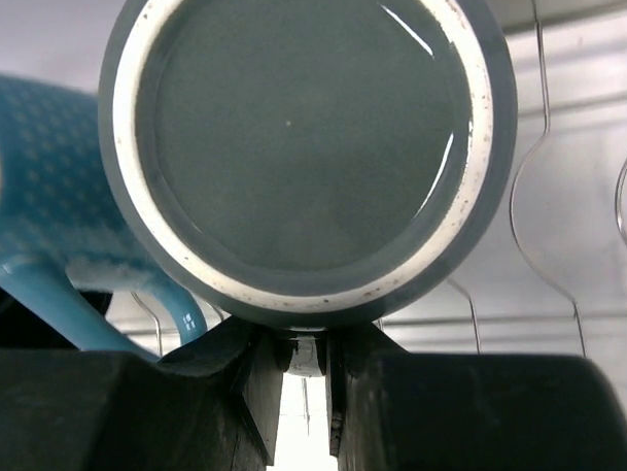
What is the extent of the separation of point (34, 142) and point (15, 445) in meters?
0.10

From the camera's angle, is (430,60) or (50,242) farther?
(50,242)

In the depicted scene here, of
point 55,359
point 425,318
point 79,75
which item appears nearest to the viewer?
point 55,359

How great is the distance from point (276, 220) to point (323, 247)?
0.01 m

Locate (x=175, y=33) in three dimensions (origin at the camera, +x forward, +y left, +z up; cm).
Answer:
(7.9, 2.7, 3.9)

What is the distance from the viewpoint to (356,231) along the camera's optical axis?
8.3 centimetres

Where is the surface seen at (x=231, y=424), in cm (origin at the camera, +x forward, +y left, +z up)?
(6.8, 1.4, -3.2)

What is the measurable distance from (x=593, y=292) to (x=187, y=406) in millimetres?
205

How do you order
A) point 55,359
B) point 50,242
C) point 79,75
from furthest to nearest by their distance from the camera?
point 79,75 → point 50,242 → point 55,359

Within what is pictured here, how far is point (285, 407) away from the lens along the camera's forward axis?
233mm

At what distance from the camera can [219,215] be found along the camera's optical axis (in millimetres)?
85

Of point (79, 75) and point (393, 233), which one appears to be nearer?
point (393, 233)

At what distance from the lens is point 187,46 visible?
0.08 m

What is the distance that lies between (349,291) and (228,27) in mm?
57

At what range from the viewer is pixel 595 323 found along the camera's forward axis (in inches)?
7.44

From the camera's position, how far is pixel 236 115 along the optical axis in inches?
3.22

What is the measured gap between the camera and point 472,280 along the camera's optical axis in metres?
0.21

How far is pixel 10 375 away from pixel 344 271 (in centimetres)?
5.9

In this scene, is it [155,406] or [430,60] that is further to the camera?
[430,60]

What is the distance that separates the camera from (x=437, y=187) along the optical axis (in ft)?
0.26

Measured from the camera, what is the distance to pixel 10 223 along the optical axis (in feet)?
0.34

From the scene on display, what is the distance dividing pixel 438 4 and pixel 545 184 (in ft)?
0.52

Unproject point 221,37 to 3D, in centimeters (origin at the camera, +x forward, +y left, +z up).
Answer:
(7.9, 1.8, 3.9)
